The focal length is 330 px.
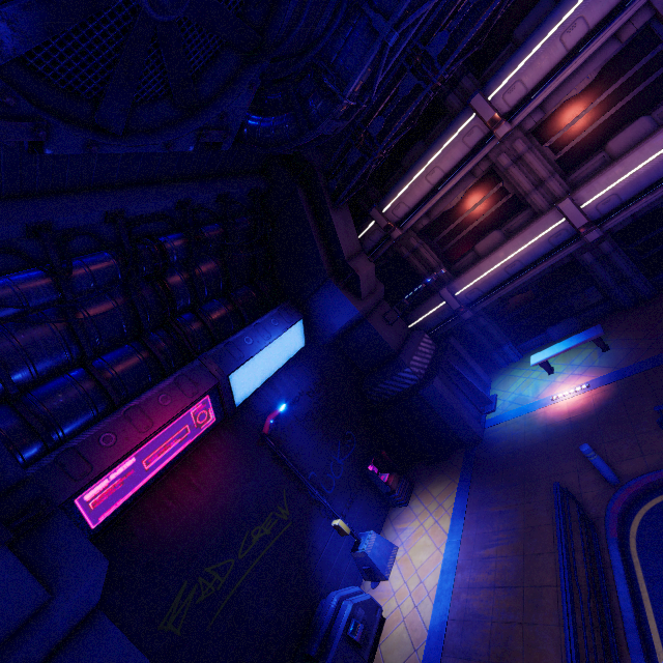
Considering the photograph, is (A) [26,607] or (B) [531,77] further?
(B) [531,77]

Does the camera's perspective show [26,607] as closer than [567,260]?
Yes

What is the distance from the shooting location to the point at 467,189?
13.3 meters

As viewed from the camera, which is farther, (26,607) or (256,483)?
(256,483)

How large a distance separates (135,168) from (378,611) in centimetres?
1271

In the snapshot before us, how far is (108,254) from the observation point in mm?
7977

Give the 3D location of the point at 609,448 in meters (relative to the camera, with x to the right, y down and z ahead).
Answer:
(6.92, 2.90, 8.25)

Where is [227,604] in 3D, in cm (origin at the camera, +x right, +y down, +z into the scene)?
(-263, 688, 836)

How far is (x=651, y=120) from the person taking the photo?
10.1 metres

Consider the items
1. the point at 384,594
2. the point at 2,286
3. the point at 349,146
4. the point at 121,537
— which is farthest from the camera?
the point at 349,146

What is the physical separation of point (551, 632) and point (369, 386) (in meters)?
9.04

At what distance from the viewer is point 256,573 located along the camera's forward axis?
358 inches

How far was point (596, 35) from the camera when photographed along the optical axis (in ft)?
31.1

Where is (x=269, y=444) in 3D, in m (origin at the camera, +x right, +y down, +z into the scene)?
(-1.96, 3.60, 10.52)

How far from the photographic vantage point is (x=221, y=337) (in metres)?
11.7

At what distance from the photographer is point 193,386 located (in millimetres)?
9539

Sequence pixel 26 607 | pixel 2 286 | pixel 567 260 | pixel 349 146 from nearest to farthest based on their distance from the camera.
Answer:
1. pixel 26 607
2. pixel 2 286
3. pixel 349 146
4. pixel 567 260

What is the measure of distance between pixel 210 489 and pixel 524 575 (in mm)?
8039

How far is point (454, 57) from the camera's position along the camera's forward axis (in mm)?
8945

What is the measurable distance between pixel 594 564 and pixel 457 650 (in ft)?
11.0

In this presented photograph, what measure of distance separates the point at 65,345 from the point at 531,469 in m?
12.5

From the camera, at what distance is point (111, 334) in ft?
27.7

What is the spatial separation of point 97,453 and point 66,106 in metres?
6.72
